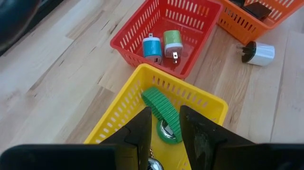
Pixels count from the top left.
### Before approaching the blue plug near (152, 49), how far must I move horizontally and vertically to be lined up, in mm?
Left by 12 millimetres, up by 30 millimetres

### Gripper-to-green plug near (173, 43) alignment offset, please. I need it in mm.
Right by 21 millimetres, up by 37 millimetres

### What is the depth value of the blue plug near (152, 49), in mm?
233 millimetres

### how far till the fingertips are even with the green plug near (173, 43)
I need it in mm.
148 millimetres

